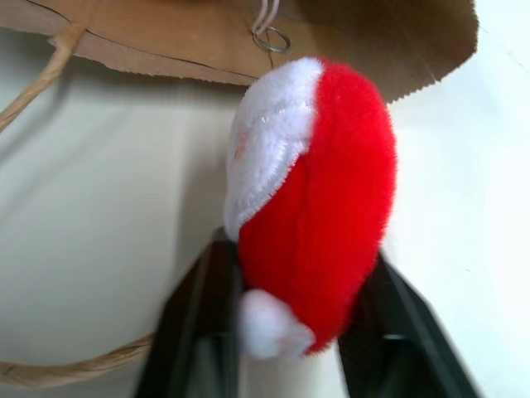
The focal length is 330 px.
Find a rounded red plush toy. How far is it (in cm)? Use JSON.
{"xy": [311, 165], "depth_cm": 6.4}
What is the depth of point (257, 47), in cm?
16.4
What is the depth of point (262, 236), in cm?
6.7
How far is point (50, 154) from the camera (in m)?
0.119
